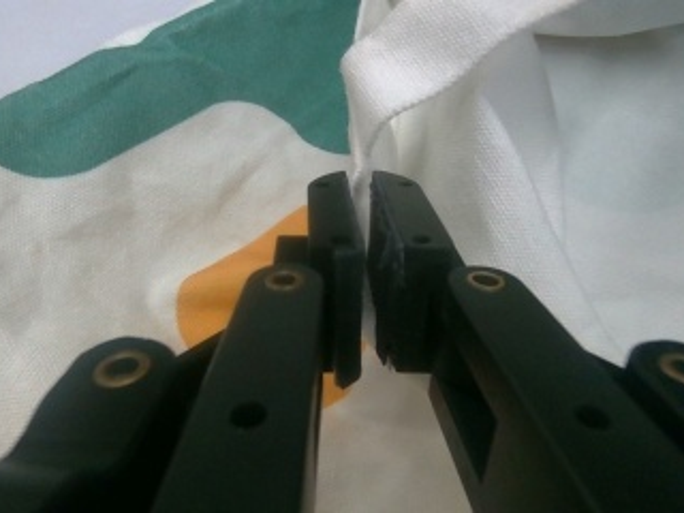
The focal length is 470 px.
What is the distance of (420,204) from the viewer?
10.1 centimetres

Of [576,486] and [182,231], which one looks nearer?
[576,486]

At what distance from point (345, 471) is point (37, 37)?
0.700 ft

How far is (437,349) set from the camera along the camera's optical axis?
0.285ft

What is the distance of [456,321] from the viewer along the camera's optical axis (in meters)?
0.075

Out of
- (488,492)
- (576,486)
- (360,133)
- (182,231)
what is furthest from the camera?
(182,231)

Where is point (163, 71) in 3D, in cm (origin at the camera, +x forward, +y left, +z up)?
(15.0, 5.9, 6.1)

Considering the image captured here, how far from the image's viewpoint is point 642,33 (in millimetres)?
192

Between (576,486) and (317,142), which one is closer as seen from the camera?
(576,486)

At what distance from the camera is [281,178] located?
16.4 cm

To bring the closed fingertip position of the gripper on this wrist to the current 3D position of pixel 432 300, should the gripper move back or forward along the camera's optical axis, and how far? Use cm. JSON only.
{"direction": "back", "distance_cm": 2.1}

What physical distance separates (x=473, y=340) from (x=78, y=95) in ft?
0.427

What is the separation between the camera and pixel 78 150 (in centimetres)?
13.2

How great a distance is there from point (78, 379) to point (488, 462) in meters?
0.058

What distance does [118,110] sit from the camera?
0.460 ft

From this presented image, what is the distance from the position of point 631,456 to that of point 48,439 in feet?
0.207

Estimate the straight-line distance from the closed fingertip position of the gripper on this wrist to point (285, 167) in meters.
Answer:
0.067

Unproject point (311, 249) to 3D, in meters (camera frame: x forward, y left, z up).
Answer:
(0.091, 0.006, 0.001)

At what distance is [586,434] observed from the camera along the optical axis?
51mm

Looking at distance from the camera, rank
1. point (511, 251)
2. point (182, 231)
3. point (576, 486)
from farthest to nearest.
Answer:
point (182, 231) → point (511, 251) → point (576, 486)

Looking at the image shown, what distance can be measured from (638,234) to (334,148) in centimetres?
11.1

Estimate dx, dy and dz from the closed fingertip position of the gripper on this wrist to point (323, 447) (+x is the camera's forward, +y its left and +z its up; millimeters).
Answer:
(23, 6, -59)

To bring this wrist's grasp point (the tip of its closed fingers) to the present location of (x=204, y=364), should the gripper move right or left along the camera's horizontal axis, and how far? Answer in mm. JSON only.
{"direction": "left", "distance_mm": 23}

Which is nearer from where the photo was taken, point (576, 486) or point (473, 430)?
point (576, 486)

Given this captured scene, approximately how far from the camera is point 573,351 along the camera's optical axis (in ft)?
0.210

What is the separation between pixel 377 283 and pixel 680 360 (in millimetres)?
51

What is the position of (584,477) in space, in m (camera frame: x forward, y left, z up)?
(0.046, -0.024, -0.022)
